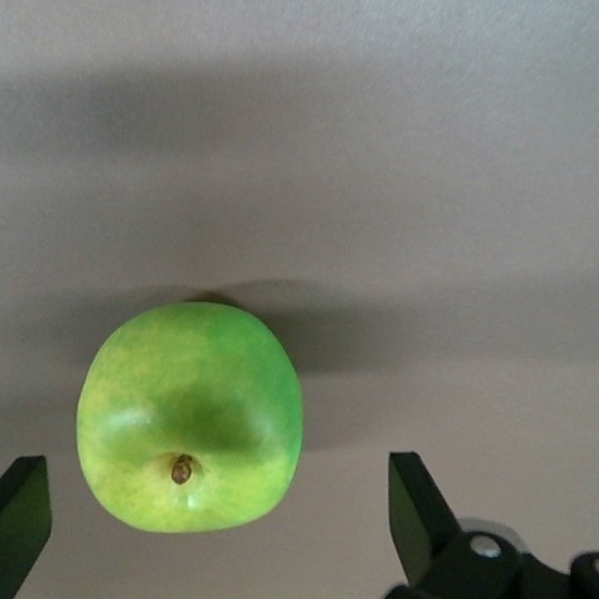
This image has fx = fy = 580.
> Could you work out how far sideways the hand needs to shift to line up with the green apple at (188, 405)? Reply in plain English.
My estimate is 0.4 inches to the left.
